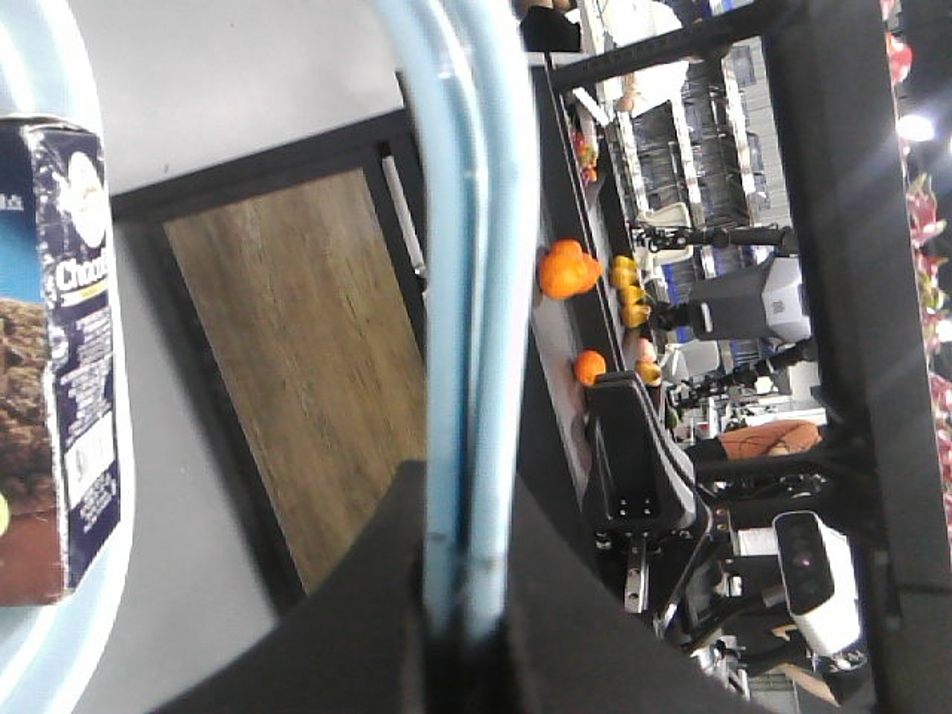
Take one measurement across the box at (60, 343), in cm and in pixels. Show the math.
True size: about 13.9 cm
Edges: (60, 124), (60, 597)
Size in pixels = 597 - 124 = 473 px
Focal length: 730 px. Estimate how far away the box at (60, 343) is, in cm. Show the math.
Depth = focal length * true size / size in pixels = 730 * 13.9 / 473 = 21.5 cm
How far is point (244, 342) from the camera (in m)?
1.271
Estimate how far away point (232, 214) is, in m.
1.209
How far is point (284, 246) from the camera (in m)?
1.188
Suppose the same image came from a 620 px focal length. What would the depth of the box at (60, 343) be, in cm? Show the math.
Depth = focal length * true size / size in pixels = 620 * 13.9 / 473 = 18.2 cm
